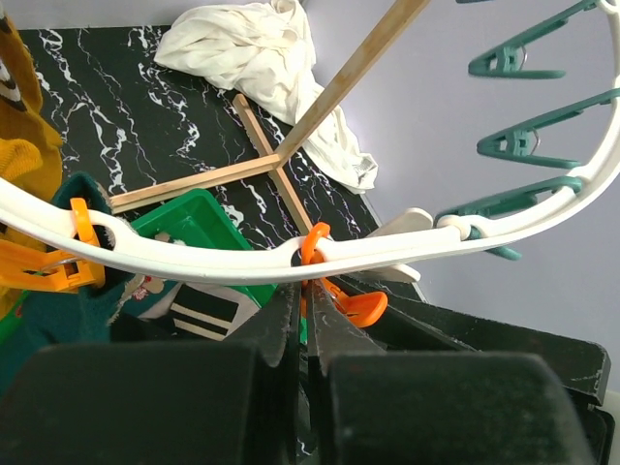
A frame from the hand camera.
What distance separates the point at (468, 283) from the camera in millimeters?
705

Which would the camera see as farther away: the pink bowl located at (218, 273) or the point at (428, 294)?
No pink bowl visible.

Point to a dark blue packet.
Not in the image.

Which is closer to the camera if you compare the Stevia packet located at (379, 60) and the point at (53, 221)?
Not in the image.

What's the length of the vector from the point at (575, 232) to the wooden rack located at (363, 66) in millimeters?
388

